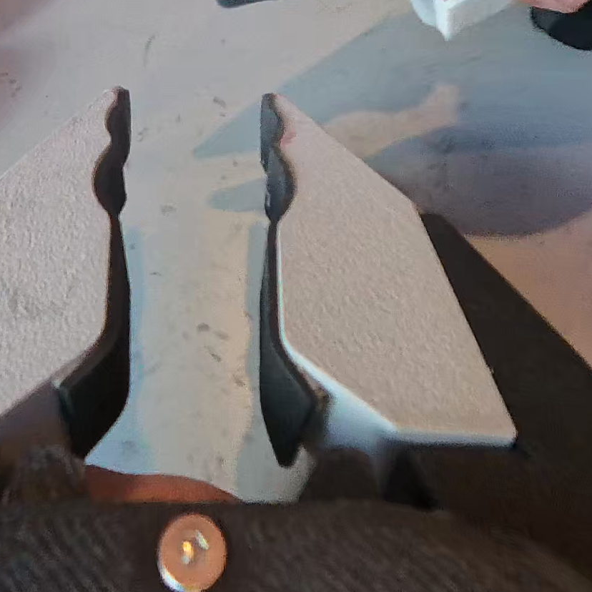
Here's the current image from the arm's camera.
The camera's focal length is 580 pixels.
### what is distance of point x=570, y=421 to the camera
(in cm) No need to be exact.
8 centimeters

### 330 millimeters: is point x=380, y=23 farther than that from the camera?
no

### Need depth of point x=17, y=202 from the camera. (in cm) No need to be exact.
9 centimeters

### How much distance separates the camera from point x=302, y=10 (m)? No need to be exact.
0.22 meters

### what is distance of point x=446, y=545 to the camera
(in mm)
60 millimeters

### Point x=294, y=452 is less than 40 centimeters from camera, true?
yes

